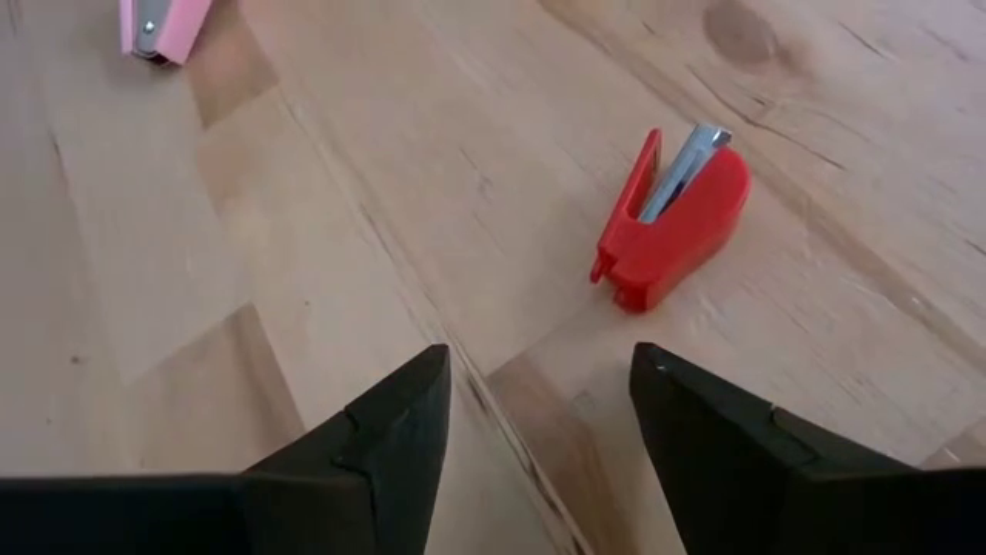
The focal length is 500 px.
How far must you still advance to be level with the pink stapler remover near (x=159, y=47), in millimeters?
82 millimeters
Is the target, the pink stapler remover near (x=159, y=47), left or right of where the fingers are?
left
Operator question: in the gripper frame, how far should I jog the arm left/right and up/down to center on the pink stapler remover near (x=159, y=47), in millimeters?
122 millimeters to the left, 70 millimeters up
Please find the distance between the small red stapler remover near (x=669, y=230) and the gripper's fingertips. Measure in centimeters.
4 centimeters
